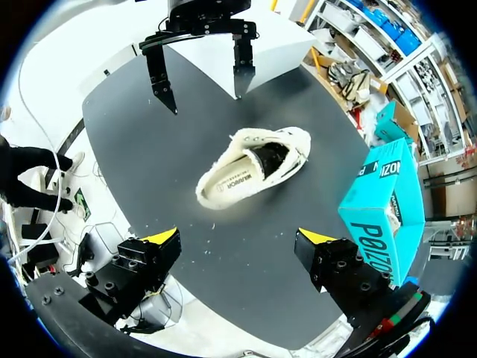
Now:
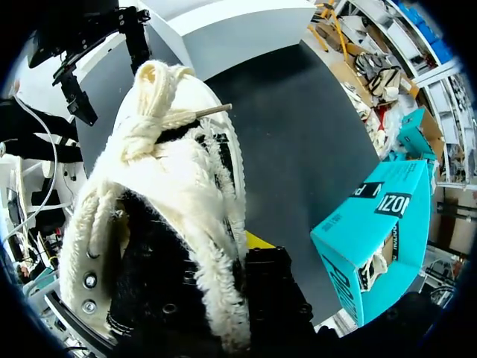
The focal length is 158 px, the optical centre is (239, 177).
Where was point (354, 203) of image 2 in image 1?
[362, 179]
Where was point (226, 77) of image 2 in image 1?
[254, 95]
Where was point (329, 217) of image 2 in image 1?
[347, 194]
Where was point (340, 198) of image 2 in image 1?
[350, 179]
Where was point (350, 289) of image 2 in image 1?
[383, 236]
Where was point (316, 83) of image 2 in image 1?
[316, 97]
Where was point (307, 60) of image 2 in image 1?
[306, 80]
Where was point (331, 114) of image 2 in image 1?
[331, 119]
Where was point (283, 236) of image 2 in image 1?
[320, 215]
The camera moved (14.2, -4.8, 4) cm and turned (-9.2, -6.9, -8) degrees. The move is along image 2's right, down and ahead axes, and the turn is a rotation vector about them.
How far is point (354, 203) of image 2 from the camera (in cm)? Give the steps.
In image 1: (362, 179)
Lens distortion: too large to triangulate
Depth ≈ 26.1 cm
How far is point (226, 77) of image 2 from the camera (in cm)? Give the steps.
In image 1: (254, 95)
Lens distortion: too large to triangulate
Depth ≈ 28.1 cm
